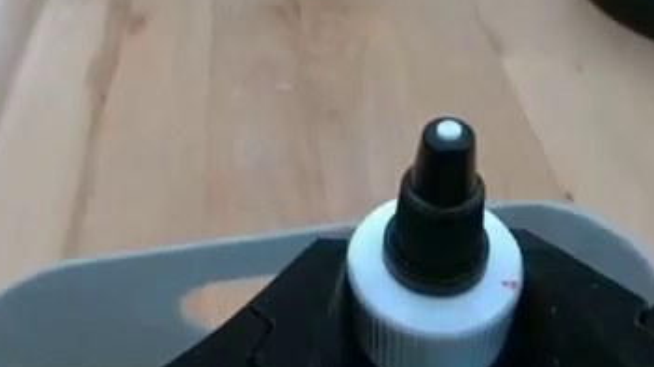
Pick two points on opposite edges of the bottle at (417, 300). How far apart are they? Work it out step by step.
Actual size ≈ 2.3 cm
Endpoints: (352, 298), (514, 305)
Size in the image = √((514 − 352)² + (305 − 298)²) = 162 px
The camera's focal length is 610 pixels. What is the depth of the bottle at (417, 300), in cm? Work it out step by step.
Depth = focal length × actual size ÷ size in the image = 610 × 2.3 ÷ 162 = 8.7 cm
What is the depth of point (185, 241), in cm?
22.1
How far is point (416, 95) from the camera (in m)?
0.278
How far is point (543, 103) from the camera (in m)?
0.275
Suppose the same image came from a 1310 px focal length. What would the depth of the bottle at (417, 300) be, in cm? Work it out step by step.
Depth = focal length × actual size ÷ size in the image = 1310 × 2.3 ÷ 162 = 18.6 cm
